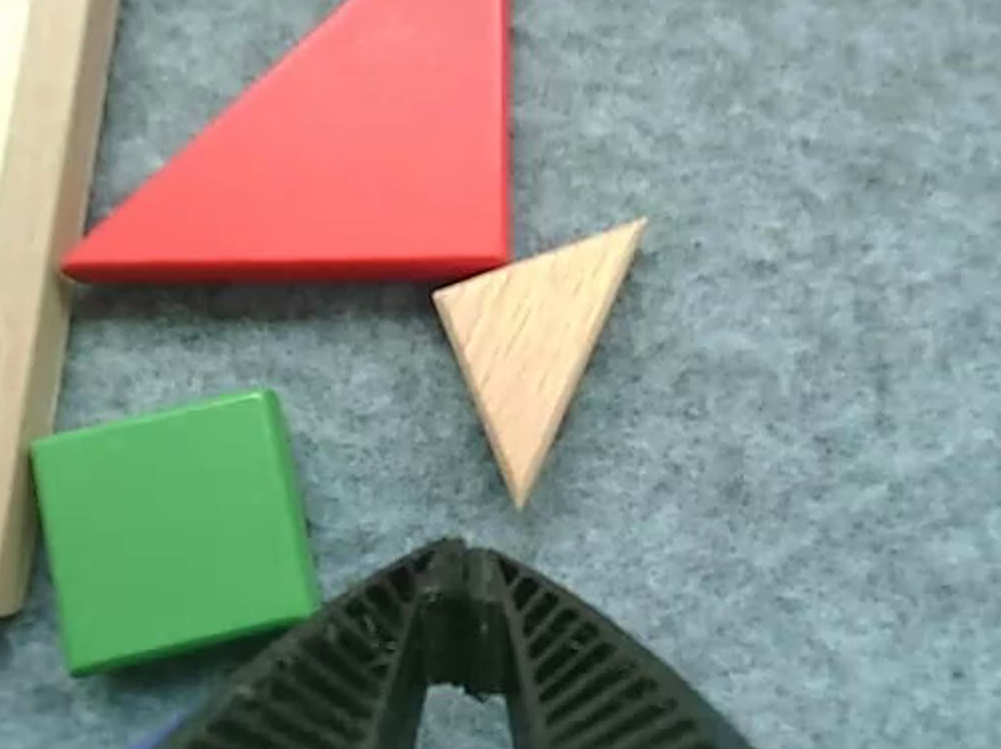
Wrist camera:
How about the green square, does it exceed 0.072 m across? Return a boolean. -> False
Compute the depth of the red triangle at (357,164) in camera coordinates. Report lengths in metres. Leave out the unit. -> 0.137
